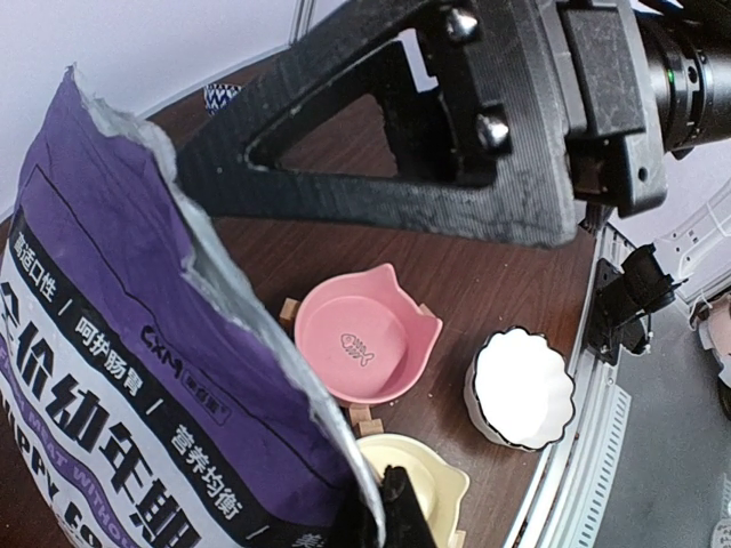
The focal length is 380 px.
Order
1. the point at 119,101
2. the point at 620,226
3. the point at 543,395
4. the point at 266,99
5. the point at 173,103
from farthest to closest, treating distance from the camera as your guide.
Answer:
the point at 620,226 > the point at 173,103 > the point at 119,101 > the point at 543,395 > the point at 266,99

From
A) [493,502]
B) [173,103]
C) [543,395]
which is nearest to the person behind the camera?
[493,502]

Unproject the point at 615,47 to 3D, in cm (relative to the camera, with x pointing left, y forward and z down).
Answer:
(-4.6, 5.4, -4.6)

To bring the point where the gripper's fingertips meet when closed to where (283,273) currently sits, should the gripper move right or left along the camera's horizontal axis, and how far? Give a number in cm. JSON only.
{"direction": "left", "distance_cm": 10.2}

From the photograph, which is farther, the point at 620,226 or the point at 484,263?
the point at 620,226

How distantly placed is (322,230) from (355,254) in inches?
1.97

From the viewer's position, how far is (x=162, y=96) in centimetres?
50.7

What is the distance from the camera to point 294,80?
2.55 inches

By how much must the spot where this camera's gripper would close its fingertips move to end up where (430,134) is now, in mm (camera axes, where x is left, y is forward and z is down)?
(-18, 33, -106)

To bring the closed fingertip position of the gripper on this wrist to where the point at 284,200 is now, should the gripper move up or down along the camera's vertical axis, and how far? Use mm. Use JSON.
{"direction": "up", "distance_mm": 70}

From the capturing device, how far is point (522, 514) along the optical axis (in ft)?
1.139

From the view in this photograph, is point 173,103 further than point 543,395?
Yes

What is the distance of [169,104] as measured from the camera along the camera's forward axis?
19.81 inches

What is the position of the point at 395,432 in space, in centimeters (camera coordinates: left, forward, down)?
(-2.0, 36.2, 14.4)

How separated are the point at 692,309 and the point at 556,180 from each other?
0.850 meters

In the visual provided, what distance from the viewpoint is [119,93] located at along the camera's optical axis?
1.394 ft

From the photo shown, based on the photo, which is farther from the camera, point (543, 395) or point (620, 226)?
point (620, 226)

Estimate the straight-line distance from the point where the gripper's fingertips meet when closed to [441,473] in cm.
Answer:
24.6

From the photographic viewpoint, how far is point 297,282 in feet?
1.358

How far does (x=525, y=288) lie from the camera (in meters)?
0.506

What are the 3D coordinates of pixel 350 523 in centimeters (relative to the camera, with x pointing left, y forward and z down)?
(0.5, 6.6, 4.7)

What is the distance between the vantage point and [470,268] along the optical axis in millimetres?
495

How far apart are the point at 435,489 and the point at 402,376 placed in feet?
0.368

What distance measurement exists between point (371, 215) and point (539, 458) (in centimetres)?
42.4

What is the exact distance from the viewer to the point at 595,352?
1.579ft

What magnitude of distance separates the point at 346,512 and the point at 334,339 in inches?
11.71
